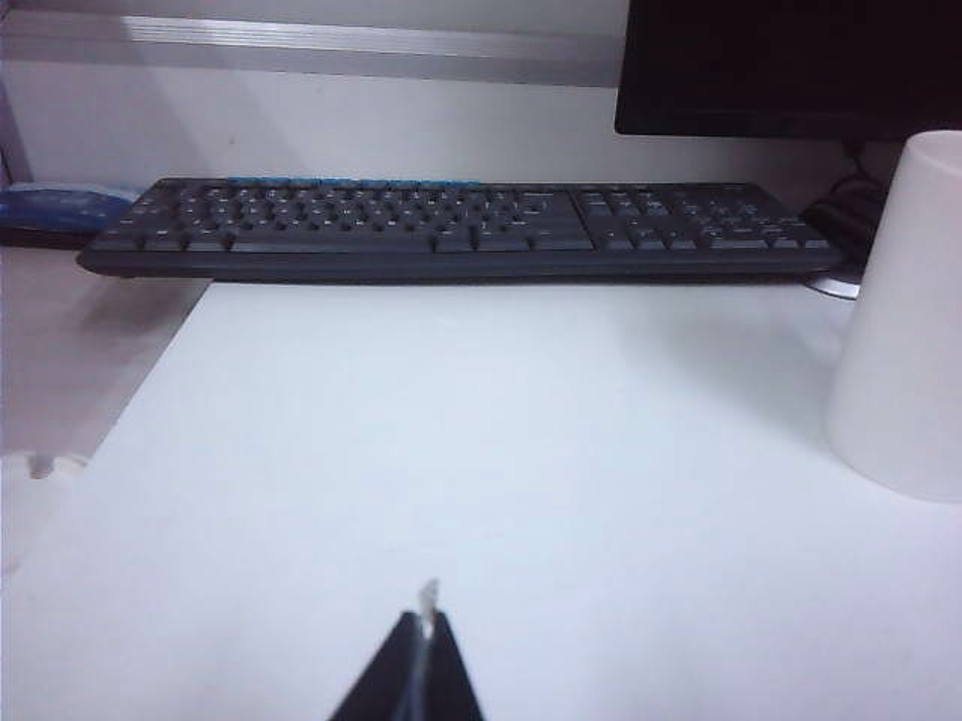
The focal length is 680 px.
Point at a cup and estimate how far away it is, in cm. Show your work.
Location: (905, 322)
Edges: (893, 174), (893, 490)
Size in pixels = 490 − 174 = 316 px
Real size ≈ 12.1 cm
Distance from the camera = focal length × real size / size in pixels = 680 × 12.1 / 316 = 26.0 cm
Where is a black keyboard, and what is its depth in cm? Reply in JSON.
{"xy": [453, 229], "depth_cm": 41.9}
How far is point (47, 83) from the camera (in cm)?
55.4
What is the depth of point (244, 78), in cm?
55.7
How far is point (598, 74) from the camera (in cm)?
55.9
